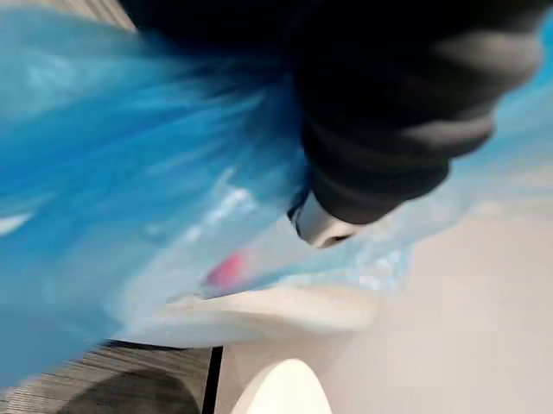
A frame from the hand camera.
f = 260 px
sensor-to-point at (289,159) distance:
0.091 m
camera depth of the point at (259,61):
0.068 m
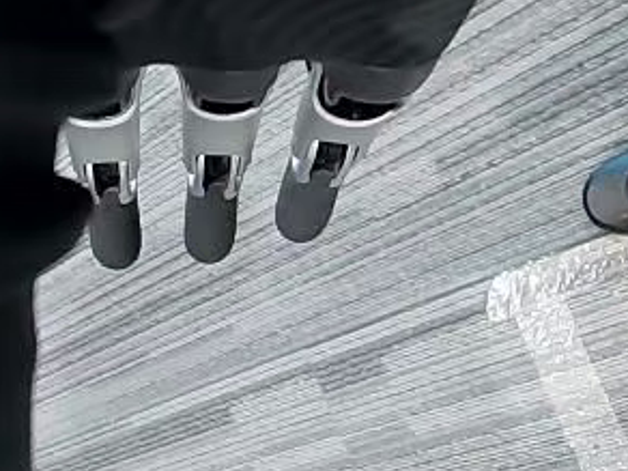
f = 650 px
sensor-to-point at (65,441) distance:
0.775 m
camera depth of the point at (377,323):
0.627 m
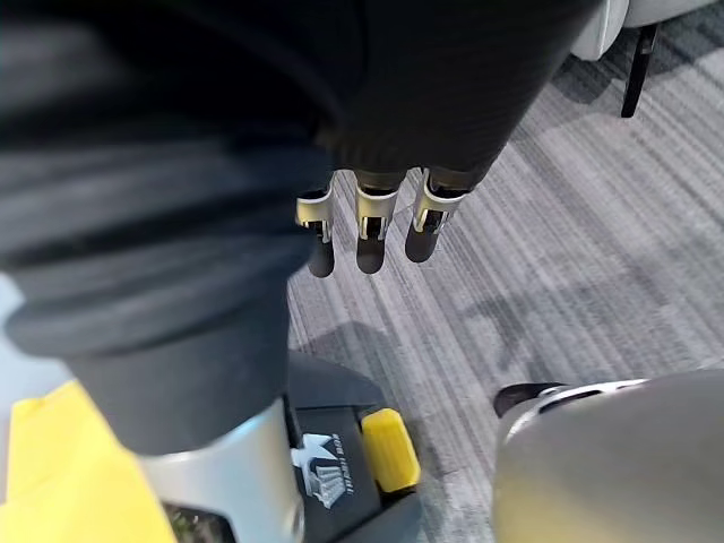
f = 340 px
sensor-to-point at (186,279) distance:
0.050 m
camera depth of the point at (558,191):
0.553 m
